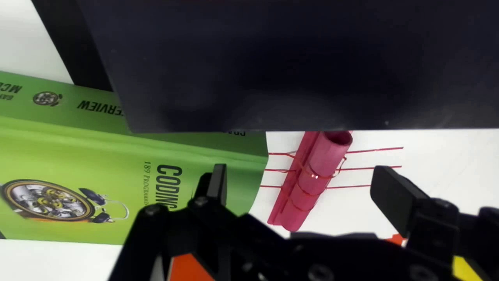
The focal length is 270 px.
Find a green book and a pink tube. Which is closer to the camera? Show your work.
Green book: at (78, 155), depth ≈ 18.2 cm
Pink tube: at (312, 184), depth ≈ 25.8 cm
Compare the depths: 18.2 < 25.8
Answer: green book
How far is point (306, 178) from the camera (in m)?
0.260
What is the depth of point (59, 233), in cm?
26.4
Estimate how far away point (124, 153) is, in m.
0.182
